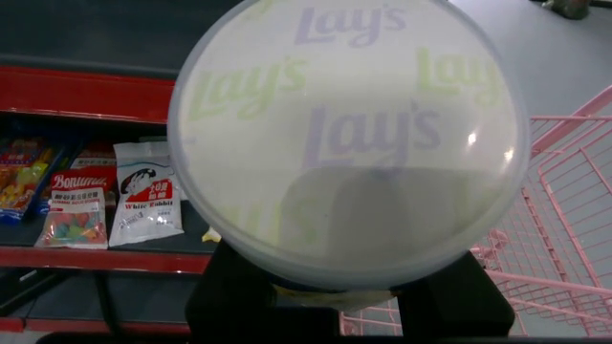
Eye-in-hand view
Where along the depth axis is point (35, 66), counting from the camera, in cm? Digits only. -> 27.1
Where along the depth axis is point (91, 99), counting from the camera, in cm? Digits only. -> 27.8
Where along the depth axis is point (105, 315), counting from the camera, in cm? Digits only. -> 88.5
